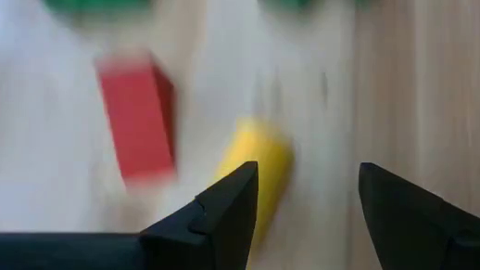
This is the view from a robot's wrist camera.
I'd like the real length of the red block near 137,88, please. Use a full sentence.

The object referred to as the red block near 137,88 is roughly 6.4 centimetres long.

